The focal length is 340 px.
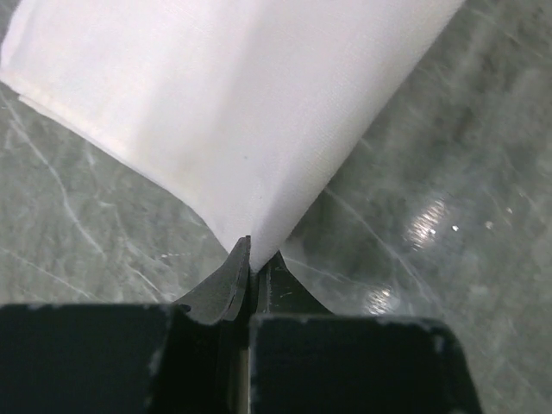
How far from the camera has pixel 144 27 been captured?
0.616 ft

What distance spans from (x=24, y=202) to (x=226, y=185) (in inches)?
6.01

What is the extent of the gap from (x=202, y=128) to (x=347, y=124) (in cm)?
7.9

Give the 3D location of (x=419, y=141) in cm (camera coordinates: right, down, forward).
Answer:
(7.1, -3.3, 16.4)

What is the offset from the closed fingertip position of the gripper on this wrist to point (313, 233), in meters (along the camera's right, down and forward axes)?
(0.027, -0.004, 0.037)

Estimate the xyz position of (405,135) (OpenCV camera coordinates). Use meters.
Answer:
(0.064, -0.036, 0.165)

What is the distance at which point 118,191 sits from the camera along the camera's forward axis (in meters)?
0.212

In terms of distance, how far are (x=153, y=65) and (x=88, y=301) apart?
16.3 cm

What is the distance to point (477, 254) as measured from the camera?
168mm

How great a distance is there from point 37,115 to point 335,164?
0.194 m

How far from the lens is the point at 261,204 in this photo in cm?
18.3

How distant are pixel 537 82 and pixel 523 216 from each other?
6.1 cm

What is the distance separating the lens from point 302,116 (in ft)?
0.561

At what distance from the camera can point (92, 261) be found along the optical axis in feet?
0.742

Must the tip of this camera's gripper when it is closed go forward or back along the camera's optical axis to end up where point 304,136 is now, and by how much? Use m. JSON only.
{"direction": "forward", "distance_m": 0.022}

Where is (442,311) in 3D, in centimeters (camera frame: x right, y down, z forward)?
(8.8, 5.4, 17.7)

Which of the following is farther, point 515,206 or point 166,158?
point 166,158

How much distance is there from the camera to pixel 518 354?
17.2cm

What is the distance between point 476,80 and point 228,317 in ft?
0.510

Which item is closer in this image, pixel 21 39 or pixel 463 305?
pixel 463 305

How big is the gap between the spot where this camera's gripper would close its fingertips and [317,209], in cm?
4.8

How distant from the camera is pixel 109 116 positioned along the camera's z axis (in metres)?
0.202

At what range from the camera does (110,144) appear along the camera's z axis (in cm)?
20.5

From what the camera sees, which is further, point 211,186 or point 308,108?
point 211,186

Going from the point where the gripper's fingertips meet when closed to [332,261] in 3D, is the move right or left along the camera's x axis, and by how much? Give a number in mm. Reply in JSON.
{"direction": "right", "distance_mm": 38}
